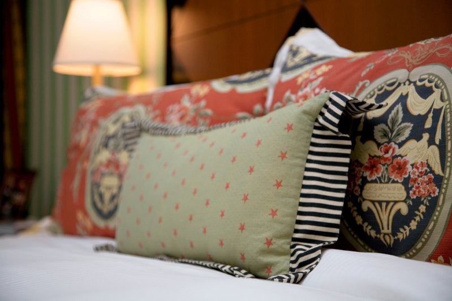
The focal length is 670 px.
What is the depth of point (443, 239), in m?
0.918
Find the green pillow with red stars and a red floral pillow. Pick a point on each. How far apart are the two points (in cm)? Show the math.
Green pillow with red stars: pixel (229, 193), depth ≈ 102.4 cm
Red floral pillow: pixel (112, 152), depth ≈ 151.5 cm
Difference in the image plane ≈ 26.9 cm
Depth difference = 151.5 - 102.4 = 49.1 cm
Total distance = √(difference in the image plane² + depth difference²) = √(26.9² + 49.1²) = 56.0 cm
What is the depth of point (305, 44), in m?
1.299
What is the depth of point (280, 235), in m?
0.967
